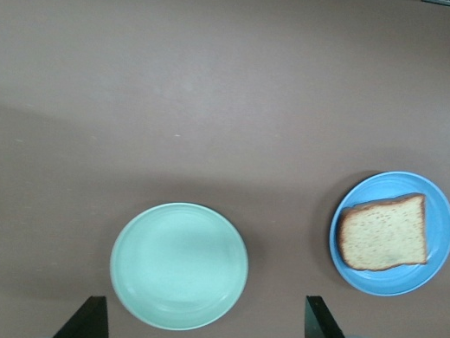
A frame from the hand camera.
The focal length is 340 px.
width of the bread slice located at (382, 232) in scene ... 0.14 m
